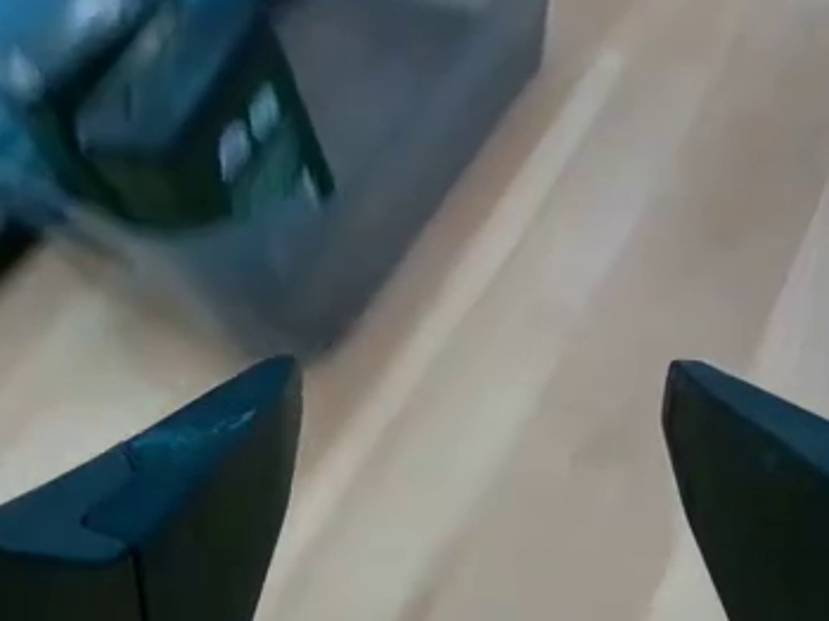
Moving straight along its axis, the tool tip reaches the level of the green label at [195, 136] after 9.3 cm.
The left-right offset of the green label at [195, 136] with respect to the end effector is 6.5 cm left.
